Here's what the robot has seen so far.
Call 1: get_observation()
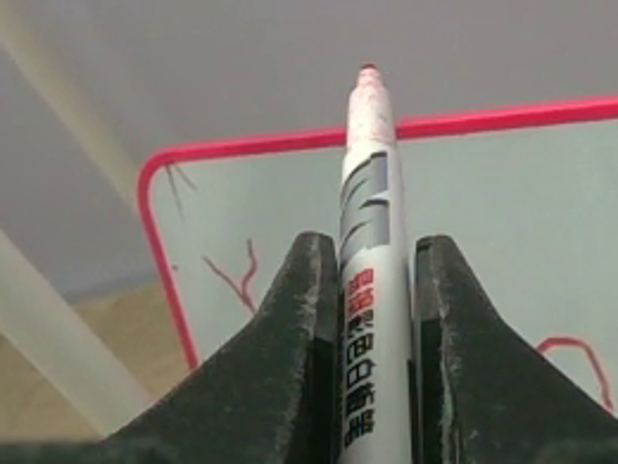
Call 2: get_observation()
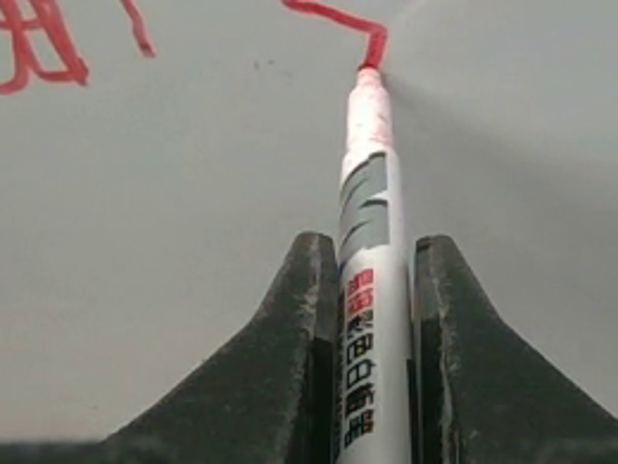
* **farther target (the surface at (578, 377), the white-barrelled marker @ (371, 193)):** surface at (578, 377)
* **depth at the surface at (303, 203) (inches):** 8.6
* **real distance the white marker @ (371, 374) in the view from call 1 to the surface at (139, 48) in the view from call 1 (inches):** 28.7
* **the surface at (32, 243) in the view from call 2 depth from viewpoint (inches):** 10.1
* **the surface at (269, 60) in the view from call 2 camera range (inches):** 7.8
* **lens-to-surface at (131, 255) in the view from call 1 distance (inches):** 37.3
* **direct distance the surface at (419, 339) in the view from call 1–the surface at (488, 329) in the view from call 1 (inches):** 0.3
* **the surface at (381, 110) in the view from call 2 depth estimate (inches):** 7.1
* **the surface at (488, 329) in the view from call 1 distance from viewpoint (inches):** 4.3
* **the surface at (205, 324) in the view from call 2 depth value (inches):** 10.1
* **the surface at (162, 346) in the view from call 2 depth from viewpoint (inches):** 10.5
